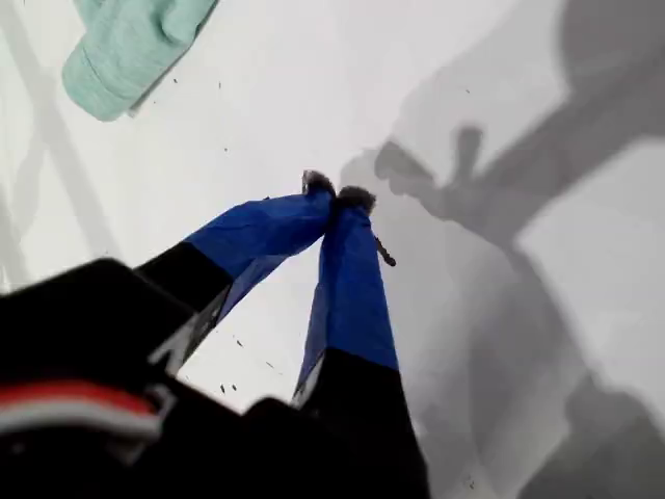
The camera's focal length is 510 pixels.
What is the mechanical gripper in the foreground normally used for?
Grasping and moving objects
Range to the surface at column 612, row 225? Give it in cm.
roughly 12.7 centimeters
With the surface at column 419, row 248 as zero, what's the depth of the shirt at column 130, row 47? Give it in cm.
roughly 7.0 centimeters
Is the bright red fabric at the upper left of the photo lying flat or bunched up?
The fabric at the upper left is not bright red; it is a pale mint green.
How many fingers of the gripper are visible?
Two fingers
How much is the distance from the surface at column 527, row 464 to the shirt at column 130, row 47? Give it in cm.
roughly 23.2 centimeters
